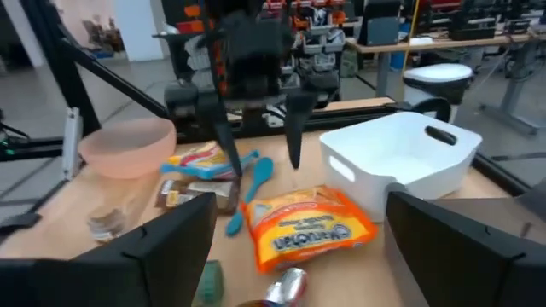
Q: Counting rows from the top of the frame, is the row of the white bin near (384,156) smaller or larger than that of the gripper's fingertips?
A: Smaller.
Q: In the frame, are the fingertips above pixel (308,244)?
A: Yes.
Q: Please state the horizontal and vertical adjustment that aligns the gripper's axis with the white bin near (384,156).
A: Right: 183 mm; down: 117 mm.
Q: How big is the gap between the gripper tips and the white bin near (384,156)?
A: About 420 mm.
